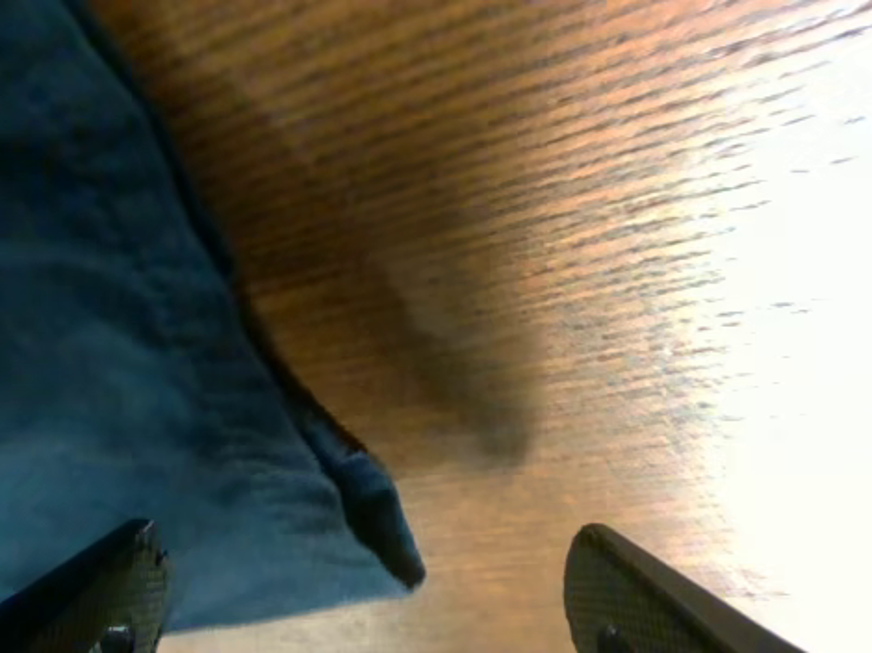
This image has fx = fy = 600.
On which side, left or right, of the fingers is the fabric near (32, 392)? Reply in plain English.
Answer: The answer is left.
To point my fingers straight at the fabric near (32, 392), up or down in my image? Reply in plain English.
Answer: Up, in the camera frame.
